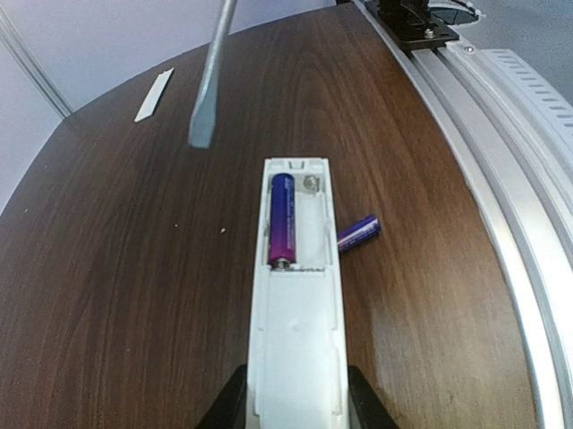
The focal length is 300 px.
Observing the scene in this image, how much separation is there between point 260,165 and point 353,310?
126mm

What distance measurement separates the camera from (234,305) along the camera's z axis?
15.6 cm

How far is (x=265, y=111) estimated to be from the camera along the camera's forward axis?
0.847ft

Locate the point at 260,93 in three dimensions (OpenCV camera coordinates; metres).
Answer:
(-0.033, -0.130, 0.282)

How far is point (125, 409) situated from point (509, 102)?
0.338 meters

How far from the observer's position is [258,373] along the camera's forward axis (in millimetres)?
79

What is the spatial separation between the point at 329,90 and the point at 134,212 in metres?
0.200

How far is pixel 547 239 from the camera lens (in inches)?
4.77

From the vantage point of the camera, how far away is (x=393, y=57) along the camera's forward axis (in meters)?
0.261

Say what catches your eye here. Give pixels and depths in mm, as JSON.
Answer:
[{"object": "loose battery", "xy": [358, 232], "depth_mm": 152}, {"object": "remote control", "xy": [295, 332], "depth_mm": 86}]

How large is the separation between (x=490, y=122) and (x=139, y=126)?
378mm

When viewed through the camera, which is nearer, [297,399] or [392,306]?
[297,399]

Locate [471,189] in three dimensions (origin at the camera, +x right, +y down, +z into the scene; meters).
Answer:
(0.103, -0.020, 0.154)

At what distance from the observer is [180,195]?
22.5 cm

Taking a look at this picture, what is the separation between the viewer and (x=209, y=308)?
15.9cm

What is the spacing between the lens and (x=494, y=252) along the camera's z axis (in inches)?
5.11

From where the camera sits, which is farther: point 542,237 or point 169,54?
point 169,54

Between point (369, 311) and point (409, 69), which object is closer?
point (369, 311)
